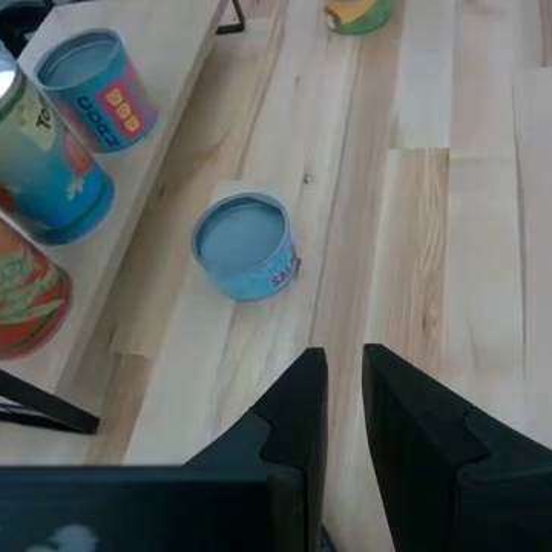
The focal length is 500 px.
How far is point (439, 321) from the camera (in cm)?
29.5
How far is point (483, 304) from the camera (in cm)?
29.4
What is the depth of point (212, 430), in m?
0.291
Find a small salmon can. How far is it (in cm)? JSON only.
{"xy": [88, 78], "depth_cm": 32.4}
